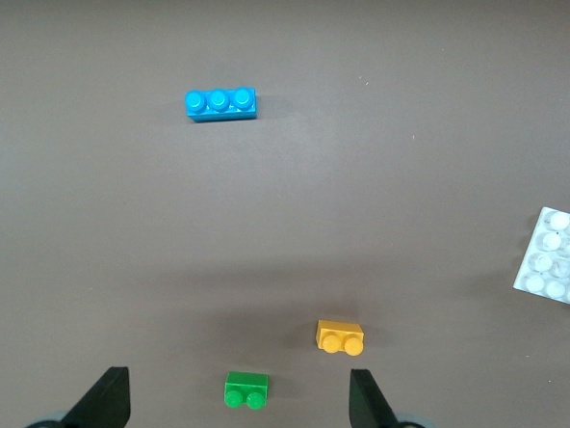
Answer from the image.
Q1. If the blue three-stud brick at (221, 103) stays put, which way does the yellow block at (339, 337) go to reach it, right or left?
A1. left

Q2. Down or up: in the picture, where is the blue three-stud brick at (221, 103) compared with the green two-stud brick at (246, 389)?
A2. up

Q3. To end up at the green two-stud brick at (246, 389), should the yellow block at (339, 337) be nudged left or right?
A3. left

